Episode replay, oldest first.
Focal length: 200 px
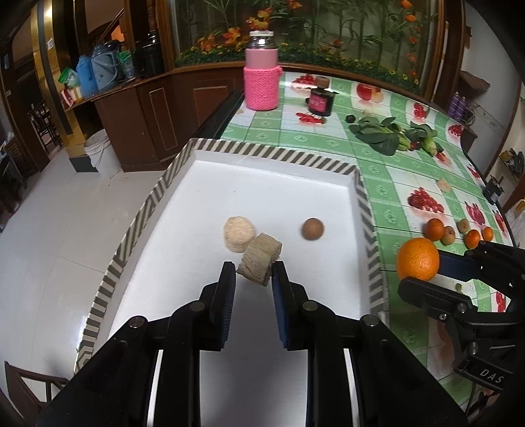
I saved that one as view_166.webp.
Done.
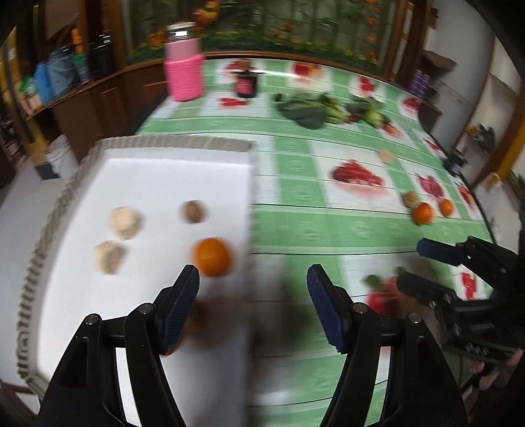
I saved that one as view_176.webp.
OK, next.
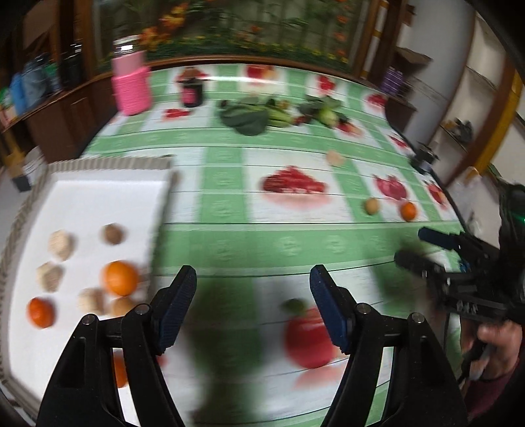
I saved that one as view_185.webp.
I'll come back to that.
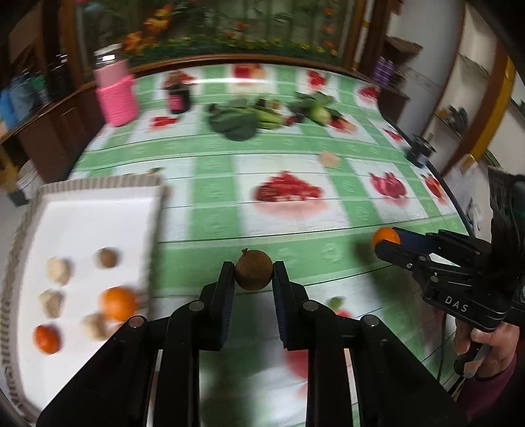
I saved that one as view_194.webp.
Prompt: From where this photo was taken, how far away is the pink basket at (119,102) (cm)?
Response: 29.8 cm

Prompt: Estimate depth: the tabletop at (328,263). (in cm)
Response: 20.2 cm

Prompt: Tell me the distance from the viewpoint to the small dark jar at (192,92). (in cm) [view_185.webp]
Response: 35.3 cm

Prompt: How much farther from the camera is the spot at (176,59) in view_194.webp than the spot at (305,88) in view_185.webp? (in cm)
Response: 35.2 cm

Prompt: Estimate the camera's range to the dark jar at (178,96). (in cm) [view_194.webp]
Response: 33.7 cm

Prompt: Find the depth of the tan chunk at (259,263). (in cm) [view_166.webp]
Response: 10.8 cm

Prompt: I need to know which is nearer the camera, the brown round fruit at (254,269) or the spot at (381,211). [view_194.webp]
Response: The brown round fruit at (254,269)

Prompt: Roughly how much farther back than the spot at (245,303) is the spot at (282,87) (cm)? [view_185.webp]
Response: 30.8 cm

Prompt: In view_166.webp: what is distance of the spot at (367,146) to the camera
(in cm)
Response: 32.8 cm

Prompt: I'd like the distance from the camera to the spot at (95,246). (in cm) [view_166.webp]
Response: 103.2 cm

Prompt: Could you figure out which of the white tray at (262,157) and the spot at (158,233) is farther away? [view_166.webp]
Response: The white tray at (262,157)

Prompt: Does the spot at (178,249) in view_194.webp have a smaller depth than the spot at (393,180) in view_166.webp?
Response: Yes

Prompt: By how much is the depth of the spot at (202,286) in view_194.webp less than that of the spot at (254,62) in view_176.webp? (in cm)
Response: 26.6 cm

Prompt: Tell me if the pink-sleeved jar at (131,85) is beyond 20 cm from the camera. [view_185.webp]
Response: Yes

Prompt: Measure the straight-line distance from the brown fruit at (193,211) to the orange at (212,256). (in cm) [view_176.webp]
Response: 5.5 cm

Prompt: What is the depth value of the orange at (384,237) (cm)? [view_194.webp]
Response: 15.9 cm

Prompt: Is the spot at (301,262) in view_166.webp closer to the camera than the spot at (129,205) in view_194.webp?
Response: Yes

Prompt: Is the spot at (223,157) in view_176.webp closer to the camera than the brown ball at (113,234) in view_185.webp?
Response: No

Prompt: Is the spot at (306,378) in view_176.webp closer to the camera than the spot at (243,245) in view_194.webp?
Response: Yes

